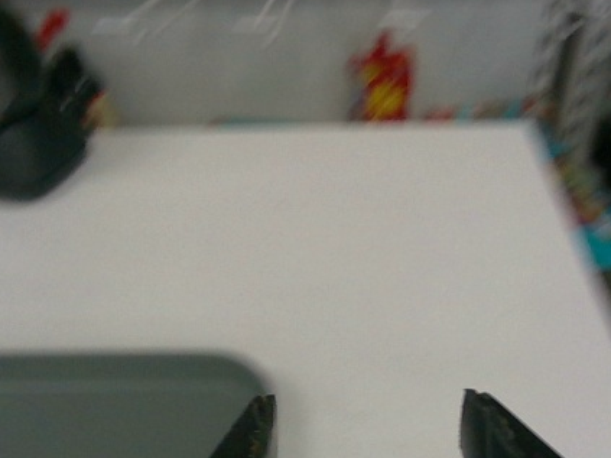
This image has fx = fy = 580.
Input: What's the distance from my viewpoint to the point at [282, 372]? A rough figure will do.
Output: roughly 285 mm
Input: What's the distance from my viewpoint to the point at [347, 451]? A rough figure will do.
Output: roughly 249 mm
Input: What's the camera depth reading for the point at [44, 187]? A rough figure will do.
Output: roughly 422 mm
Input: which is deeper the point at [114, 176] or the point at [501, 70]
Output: the point at [501, 70]
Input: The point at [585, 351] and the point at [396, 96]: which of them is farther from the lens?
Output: the point at [396, 96]
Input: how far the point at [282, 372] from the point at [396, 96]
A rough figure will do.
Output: roughly 665 mm
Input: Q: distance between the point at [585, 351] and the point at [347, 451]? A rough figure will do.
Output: roughly 135 mm
